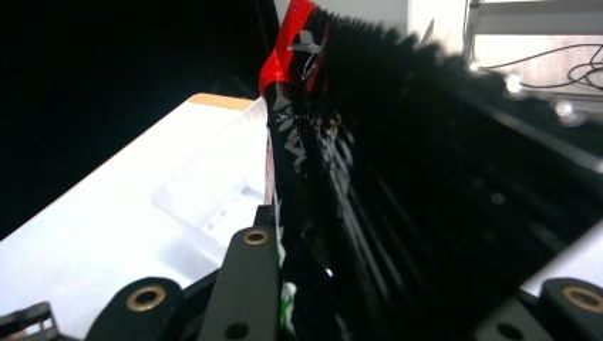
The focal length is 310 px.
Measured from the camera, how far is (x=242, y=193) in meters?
0.42

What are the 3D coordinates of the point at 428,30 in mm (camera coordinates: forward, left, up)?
(1971, -819, 896)

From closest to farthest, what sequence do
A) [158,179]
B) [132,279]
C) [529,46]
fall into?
[132,279]
[158,179]
[529,46]

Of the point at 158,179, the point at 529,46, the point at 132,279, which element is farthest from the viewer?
the point at 529,46

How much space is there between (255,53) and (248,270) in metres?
1.57

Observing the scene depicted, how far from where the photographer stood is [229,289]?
65mm

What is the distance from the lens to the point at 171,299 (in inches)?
2.48

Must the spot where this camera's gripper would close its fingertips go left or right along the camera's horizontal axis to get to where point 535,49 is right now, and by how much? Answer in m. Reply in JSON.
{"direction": "right", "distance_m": 1.281}

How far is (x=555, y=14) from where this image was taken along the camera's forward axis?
1.30 meters

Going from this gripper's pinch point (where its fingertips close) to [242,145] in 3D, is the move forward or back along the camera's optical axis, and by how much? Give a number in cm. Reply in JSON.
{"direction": "forward", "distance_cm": 29.9}

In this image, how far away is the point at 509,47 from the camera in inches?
67.13

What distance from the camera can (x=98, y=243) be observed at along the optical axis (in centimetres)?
41.2

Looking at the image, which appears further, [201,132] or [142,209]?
[201,132]

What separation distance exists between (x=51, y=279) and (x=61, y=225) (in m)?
0.10

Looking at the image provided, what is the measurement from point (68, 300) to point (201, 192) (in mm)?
194

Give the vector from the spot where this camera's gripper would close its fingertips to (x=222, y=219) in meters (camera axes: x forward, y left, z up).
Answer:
(0.284, 0.109, -0.057)

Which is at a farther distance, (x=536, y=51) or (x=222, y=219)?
(x=536, y=51)

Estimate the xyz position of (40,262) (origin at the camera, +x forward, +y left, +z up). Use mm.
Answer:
(406, 345, -122)

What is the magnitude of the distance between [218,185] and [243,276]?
13.23 inches

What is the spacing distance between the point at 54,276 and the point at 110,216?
0.10 m

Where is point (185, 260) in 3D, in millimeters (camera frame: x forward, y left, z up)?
(365, 137, -108)

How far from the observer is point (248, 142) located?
418 millimetres

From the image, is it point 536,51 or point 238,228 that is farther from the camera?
point 536,51

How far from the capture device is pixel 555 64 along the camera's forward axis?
1.63 metres

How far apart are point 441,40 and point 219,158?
2031 millimetres

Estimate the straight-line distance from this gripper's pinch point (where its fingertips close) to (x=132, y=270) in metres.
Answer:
0.35

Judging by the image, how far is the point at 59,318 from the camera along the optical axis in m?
0.34
